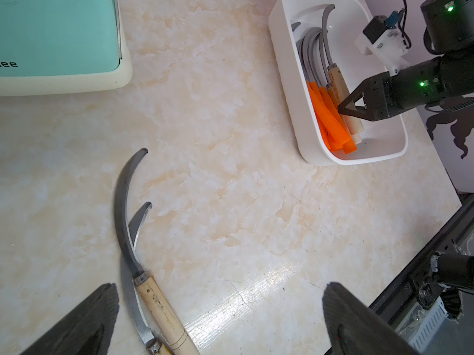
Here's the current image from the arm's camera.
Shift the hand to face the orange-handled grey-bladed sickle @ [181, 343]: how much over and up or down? Left: 4.4 cm / down: 20.7 cm
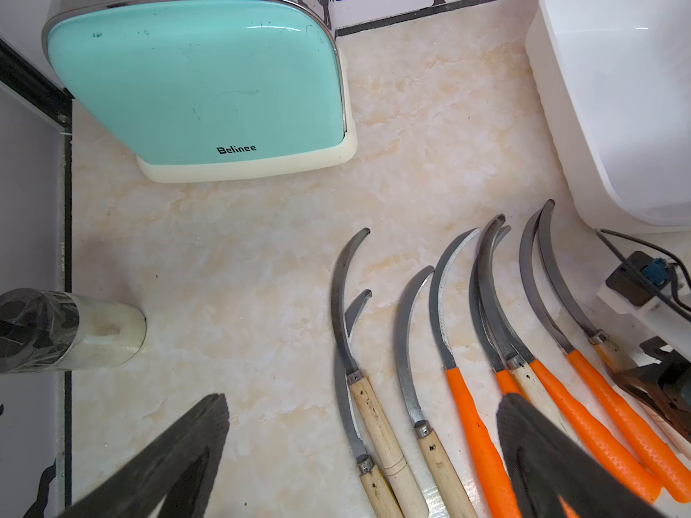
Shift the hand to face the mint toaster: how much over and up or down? Left: 12.8 cm / up: 9.4 cm
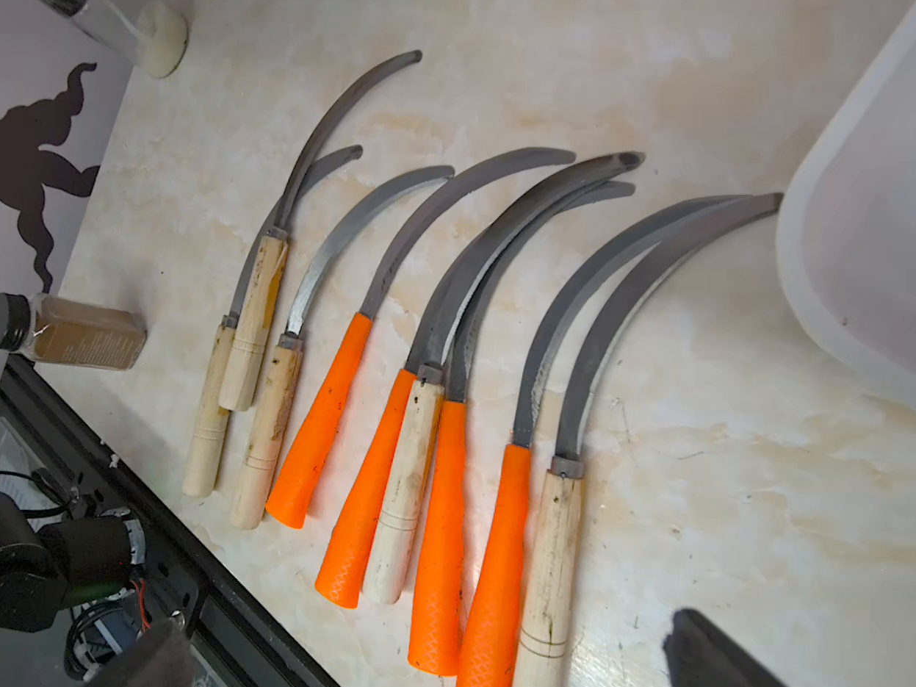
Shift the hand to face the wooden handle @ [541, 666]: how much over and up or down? Right: 5.7 cm / down: 15.8 cm
